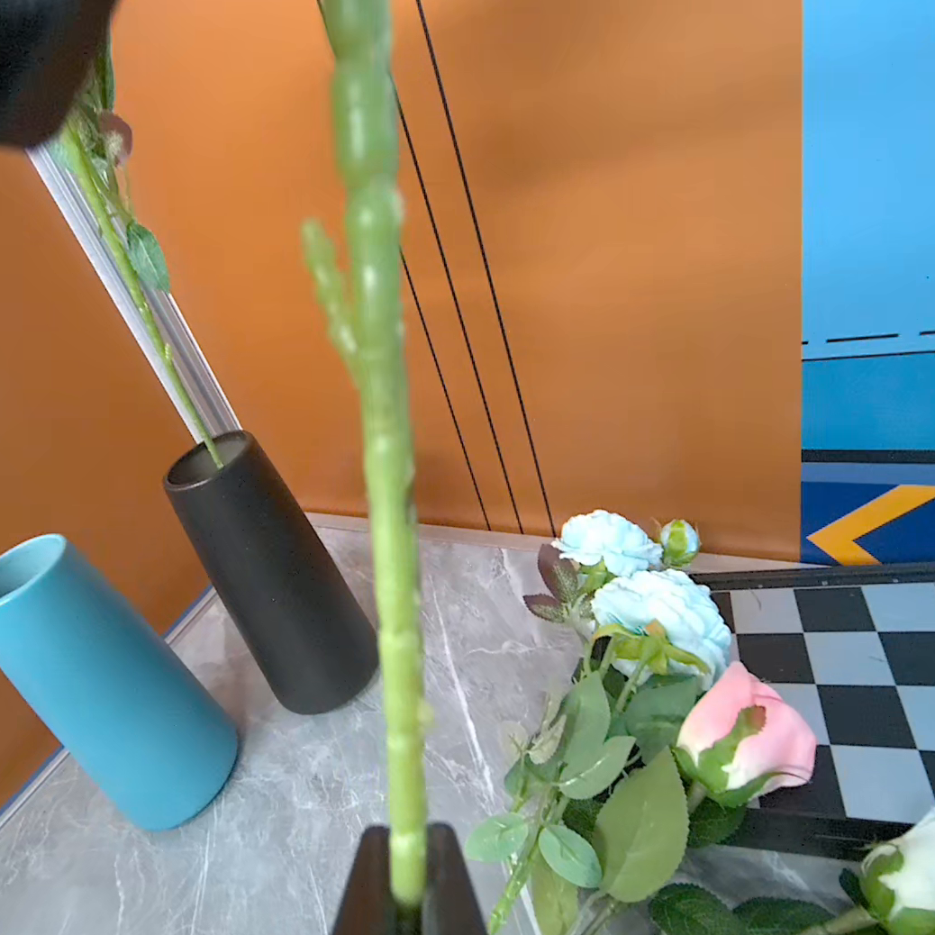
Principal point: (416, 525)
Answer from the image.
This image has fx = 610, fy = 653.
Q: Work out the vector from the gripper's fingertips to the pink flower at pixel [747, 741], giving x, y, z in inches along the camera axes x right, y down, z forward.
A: 6.2, 1.9, 7.3
